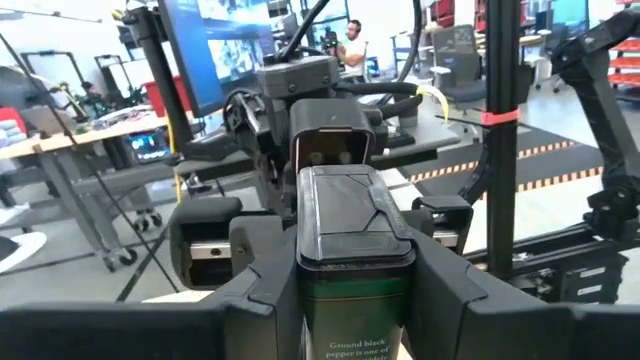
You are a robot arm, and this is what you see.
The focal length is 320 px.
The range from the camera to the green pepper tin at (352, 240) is 8 cm.
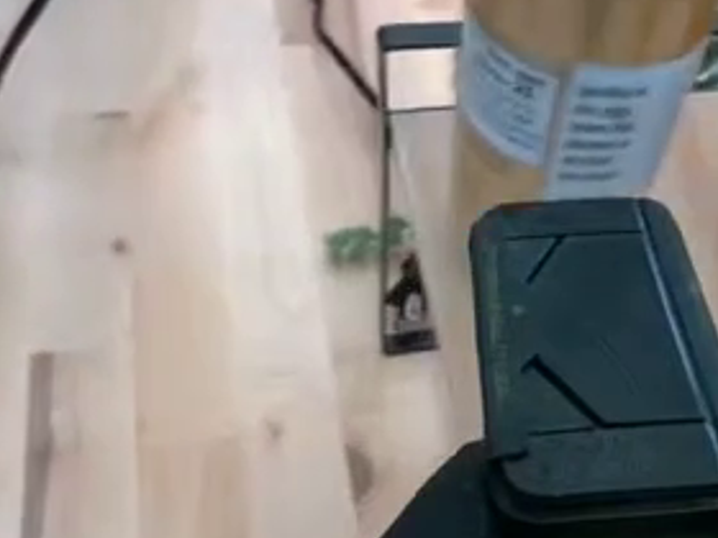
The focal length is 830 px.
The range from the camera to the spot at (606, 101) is 18 cm.
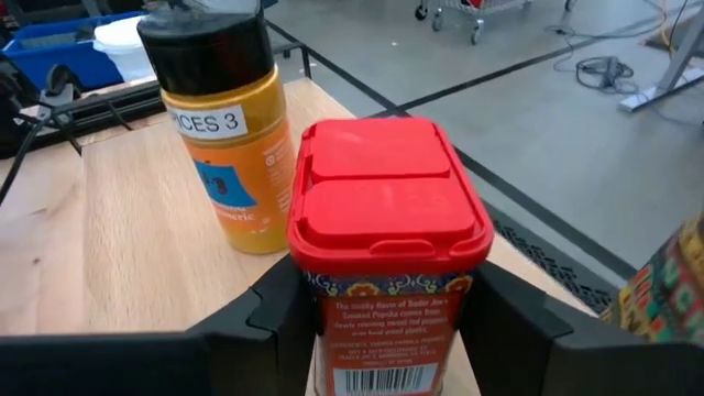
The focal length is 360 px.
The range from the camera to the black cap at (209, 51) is 12 cm.
